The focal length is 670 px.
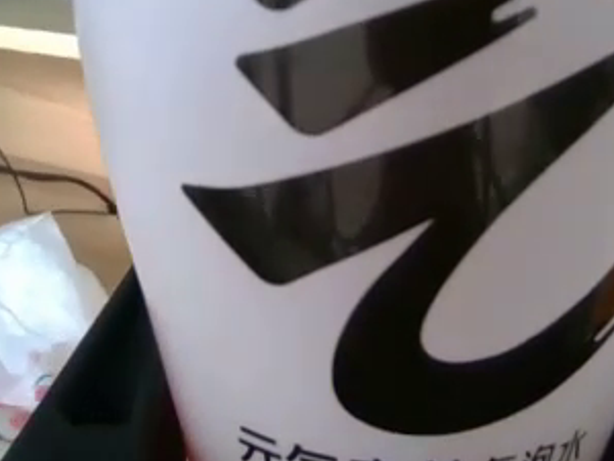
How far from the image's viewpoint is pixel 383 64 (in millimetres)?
51

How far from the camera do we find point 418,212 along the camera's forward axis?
0.185 feet

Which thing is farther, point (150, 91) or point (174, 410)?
point (174, 410)

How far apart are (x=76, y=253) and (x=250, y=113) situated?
55.0cm

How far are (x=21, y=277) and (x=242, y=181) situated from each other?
1.294 feet

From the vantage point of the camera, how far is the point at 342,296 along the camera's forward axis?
0.061 m

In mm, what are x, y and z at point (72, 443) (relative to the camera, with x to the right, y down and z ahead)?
(-27, 25, 77)

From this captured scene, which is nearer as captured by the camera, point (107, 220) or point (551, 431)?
point (551, 431)

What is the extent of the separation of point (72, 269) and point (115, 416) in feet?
1.089

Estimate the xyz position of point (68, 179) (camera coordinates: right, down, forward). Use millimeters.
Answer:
(-246, -52, 692)

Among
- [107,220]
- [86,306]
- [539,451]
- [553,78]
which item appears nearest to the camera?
[553,78]

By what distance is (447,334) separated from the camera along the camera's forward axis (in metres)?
0.062

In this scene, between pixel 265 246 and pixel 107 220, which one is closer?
pixel 265 246

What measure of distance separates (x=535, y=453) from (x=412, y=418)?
17mm

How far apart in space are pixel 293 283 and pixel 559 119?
0.027 meters

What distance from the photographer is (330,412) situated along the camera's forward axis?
6.8 cm

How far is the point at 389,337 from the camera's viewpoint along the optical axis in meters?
0.063

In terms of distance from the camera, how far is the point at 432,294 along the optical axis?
6.0 centimetres

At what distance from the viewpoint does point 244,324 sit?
6.6cm

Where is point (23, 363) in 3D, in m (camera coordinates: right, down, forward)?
(-0.166, 0.078, 0.391)

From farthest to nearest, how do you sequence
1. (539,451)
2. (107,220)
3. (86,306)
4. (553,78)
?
1. (107,220)
2. (86,306)
3. (539,451)
4. (553,78)

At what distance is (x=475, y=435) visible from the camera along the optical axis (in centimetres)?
6.9

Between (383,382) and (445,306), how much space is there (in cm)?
1.0
